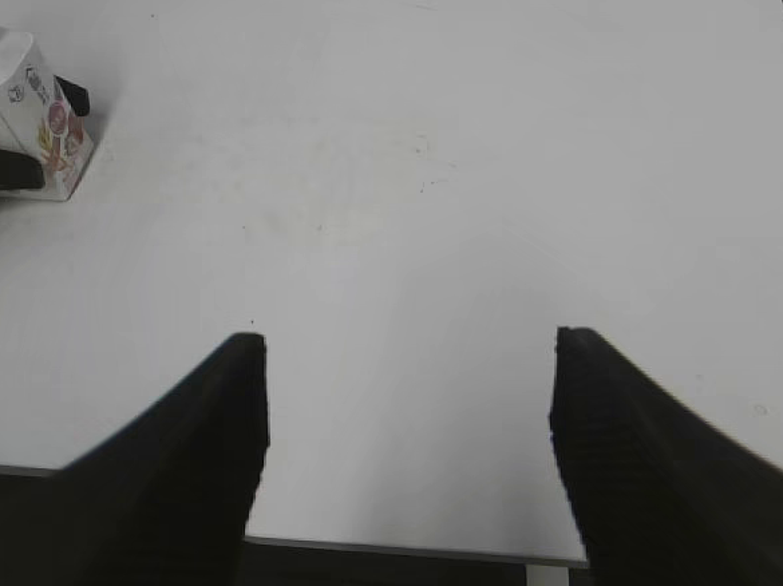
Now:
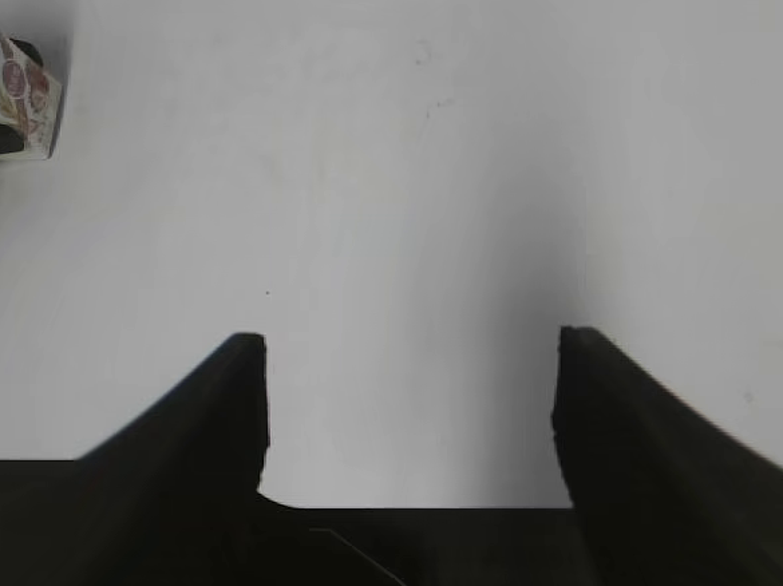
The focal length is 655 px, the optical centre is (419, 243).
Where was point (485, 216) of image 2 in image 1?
[475, 269]
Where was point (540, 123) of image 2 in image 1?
[526, 199]
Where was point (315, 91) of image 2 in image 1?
[324, 164]
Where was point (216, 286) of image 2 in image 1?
[205, 317]
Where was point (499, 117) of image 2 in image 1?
[490, 192]
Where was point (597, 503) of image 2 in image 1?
on the gripper
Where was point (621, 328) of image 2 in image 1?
hidden
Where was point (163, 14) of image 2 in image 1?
[198, 102]
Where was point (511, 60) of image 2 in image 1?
[501, 152]
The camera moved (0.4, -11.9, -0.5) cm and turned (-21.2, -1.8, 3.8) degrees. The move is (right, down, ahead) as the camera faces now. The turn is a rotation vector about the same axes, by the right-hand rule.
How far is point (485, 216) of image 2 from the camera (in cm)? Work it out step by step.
Same point in image 1: (475, 269)
Lens distortion: small
Without the rotation = (475, 269) rotated by (21.2, 1.8, -3.8) degrees = (493, 13)
Parallax in y = 13 − 216 = -203 px
Pixels from centre = 13 − 243 = -230 px
Depth = (focal length × move down − pixels from centre × move ahead) / parallax = (655 × (-11.9) − (-230) × (-0.5)) / (-203) = (-7794.5 − 115) / (-203) = -7909.5 / (-203) = 39.0 cm
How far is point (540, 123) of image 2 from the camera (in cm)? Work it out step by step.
Same point in image 1: (526, 199)
Lens distortion: small
Without the rotation = (526, 199) rotated by (21.2, 1.8, -3.8) degrees = (548, -73)
Parallax in y = -73 − 123 = -196 px
Pixels from centre = -73 − 243 = -316 px
Depth = (focal length × move down − pixels from centre × move ahead) / parallax = (655 × (-11.9) − (-316) × (-0.5)) / (-196) = (-7794.5 − 158) / (-196) = -7952.5 / (-196) = 40.6 cm
